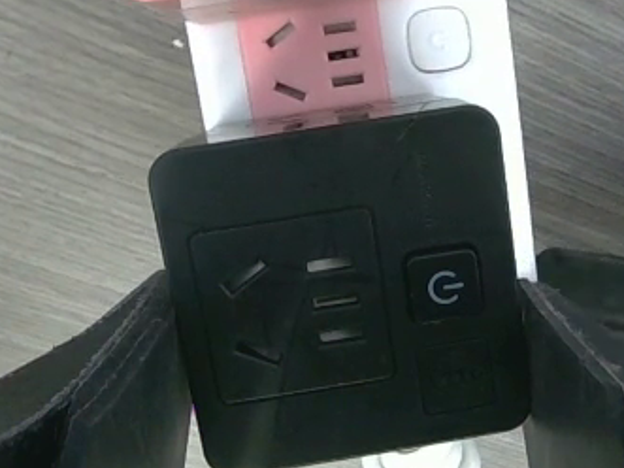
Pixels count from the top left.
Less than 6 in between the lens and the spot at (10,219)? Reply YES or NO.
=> NO
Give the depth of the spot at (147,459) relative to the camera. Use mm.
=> It's about 112 mm away.
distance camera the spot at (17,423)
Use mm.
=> 78 mm.
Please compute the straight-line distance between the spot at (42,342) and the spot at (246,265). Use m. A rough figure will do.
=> Estimated: 0.16 m.
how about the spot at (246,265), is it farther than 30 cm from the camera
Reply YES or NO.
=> NO
